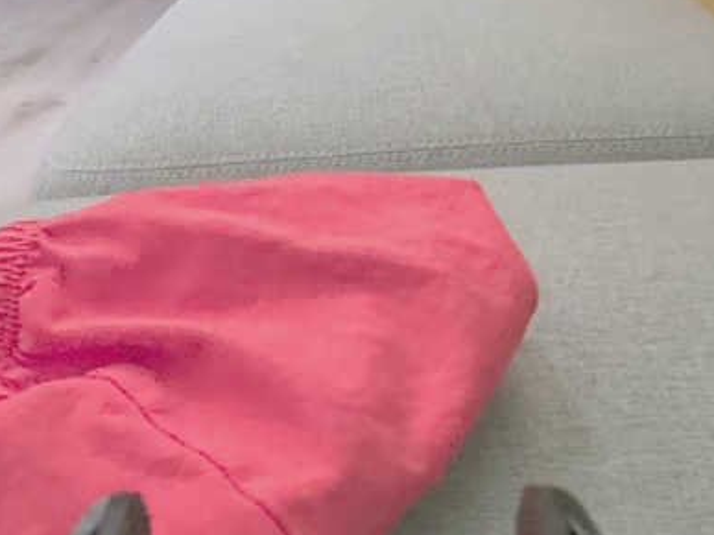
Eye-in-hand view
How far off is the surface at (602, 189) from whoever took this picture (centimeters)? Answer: approx. 40.3 cm
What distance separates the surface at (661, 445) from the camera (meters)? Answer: approx. 0.233 m
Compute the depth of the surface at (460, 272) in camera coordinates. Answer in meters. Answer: approx. 0.226 m
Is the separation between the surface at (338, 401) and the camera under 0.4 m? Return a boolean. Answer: true
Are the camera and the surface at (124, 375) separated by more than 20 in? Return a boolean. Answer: false
